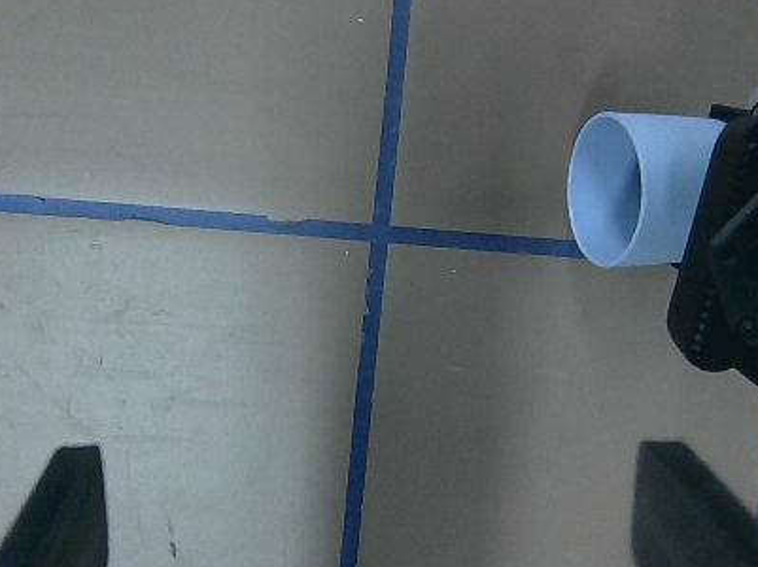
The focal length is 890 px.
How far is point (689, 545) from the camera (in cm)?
12.3
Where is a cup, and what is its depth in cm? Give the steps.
Position in the image: (653, 203)
Opposite edges: (638, 265), (647, 115)
Apparent size = √((647 - 638)² + (265 - 115)²) = 150 px
Actual size ≈ 7.4 cm
Depth = focal length · actual size / apparent size = 890 · 7.4 / 150 = 43.9 cm
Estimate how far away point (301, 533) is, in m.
0.515
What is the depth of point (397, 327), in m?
0.500
